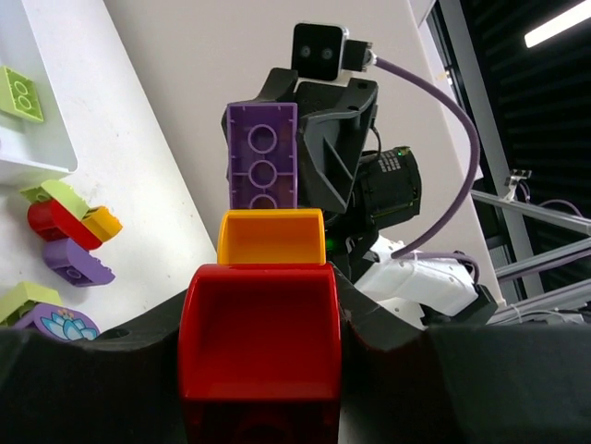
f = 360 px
The lime green lego at 52,189 is positioned to the gripper's left.
The fingertips would come level with the lime green lego at 52,189 after a forward move of 14.8 centimeters.
